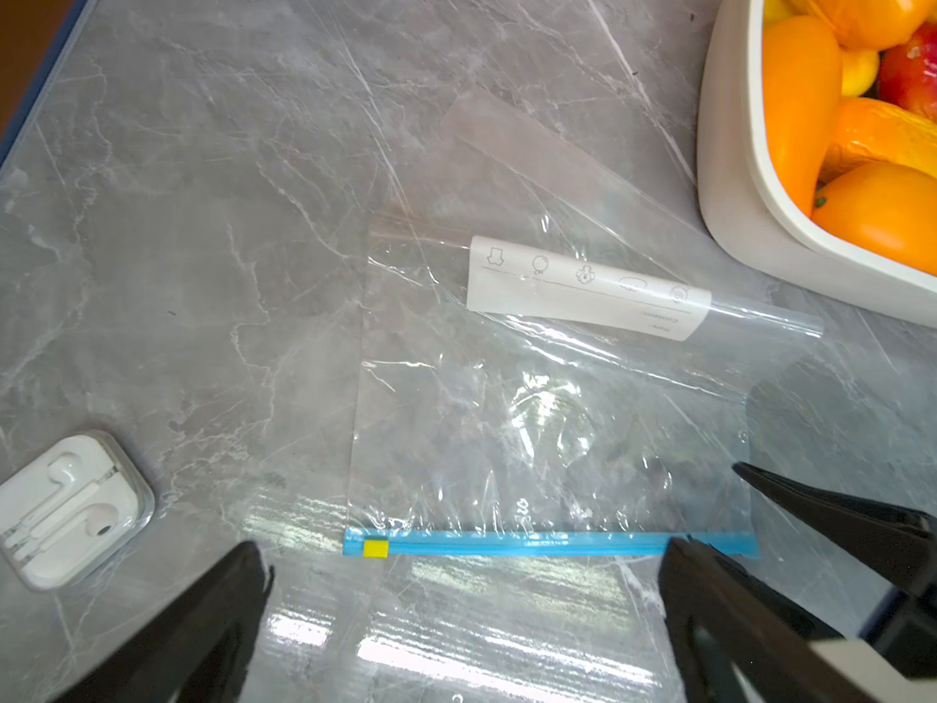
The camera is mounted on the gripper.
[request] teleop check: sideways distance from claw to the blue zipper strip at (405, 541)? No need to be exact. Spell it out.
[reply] Thirty-five millimetres to the left.
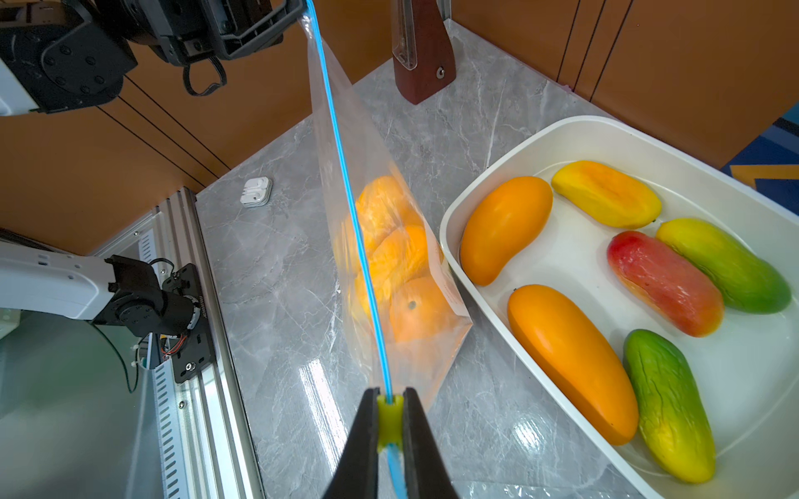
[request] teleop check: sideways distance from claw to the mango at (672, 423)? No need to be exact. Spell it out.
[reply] Two hundred fifty-eight millimetres to the right.
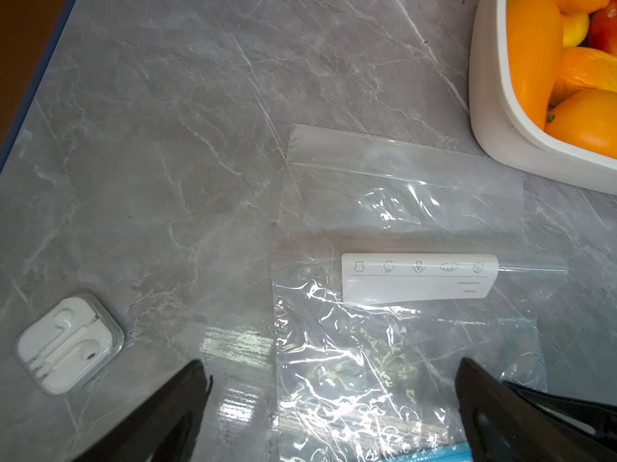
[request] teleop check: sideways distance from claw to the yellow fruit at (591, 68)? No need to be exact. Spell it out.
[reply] Two hundred sixty-nine millimetres to the right.
